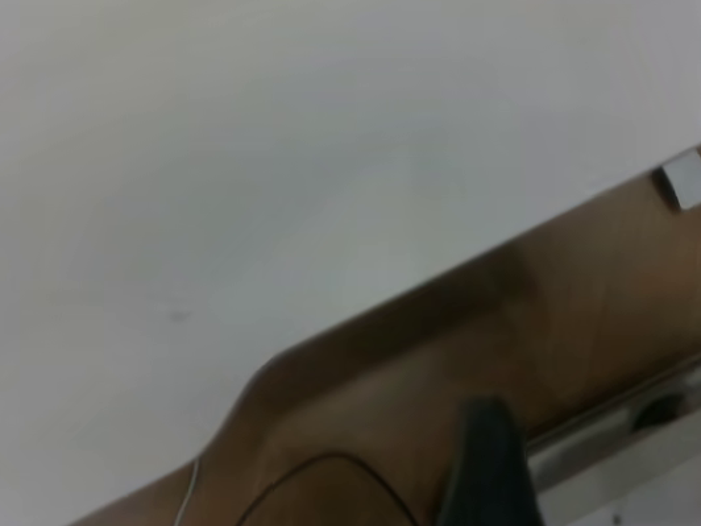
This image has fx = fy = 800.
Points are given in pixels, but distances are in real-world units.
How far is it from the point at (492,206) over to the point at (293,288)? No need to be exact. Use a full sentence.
As the crow flies, the point at (492,206) to the point at (293,288) is 10 cm.
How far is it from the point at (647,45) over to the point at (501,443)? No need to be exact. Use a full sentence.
As the crow flies, the point at (647,45) to the point at (501,443) is 31 cm.
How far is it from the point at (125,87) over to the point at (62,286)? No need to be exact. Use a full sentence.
As the crow flies, the point at (125,87) to the point at (62,286) is 10 cm.
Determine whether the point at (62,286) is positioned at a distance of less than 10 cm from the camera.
No
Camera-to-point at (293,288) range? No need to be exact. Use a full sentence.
From where the picture was taken, the point at (293,288) is about 36 cm away.
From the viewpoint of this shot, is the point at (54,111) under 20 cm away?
No
